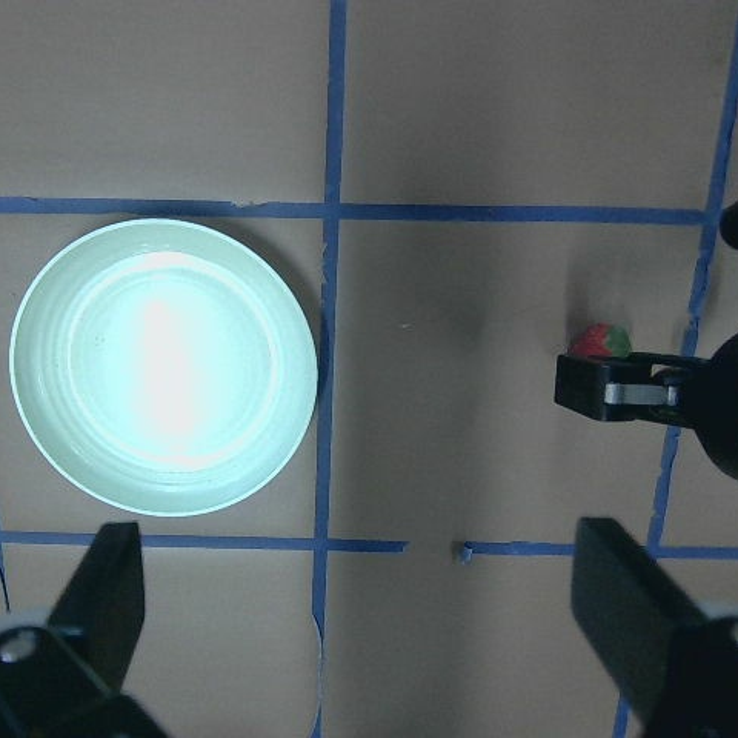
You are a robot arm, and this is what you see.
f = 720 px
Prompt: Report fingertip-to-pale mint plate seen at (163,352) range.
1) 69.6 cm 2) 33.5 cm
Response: 2

